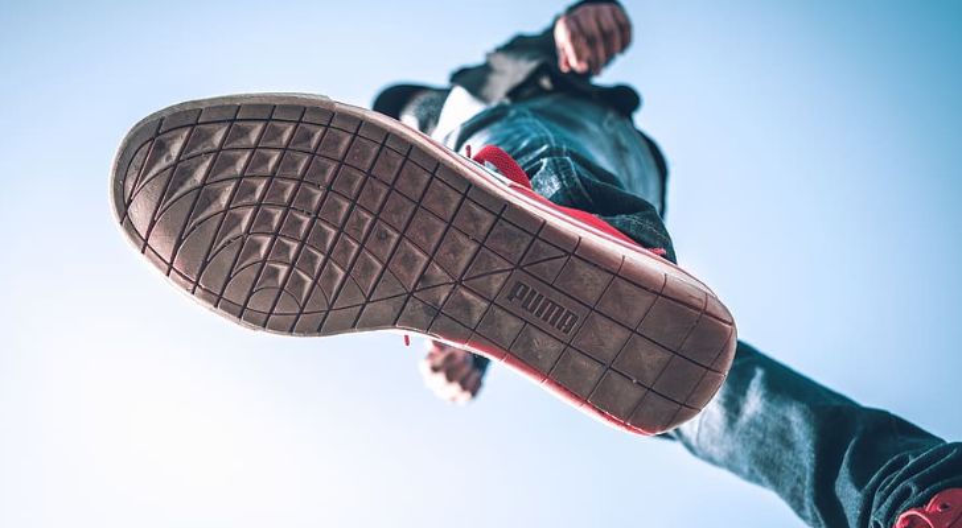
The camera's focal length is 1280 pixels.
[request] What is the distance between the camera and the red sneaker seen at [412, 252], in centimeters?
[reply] The depth is 58.5 cm.
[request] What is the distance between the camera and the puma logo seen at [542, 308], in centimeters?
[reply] The depth is 57.8 cm.
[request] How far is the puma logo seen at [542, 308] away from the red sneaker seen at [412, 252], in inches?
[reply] Around 2.5 in.
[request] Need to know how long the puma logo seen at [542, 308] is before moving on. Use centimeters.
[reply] I'd guess 3.3 cm.
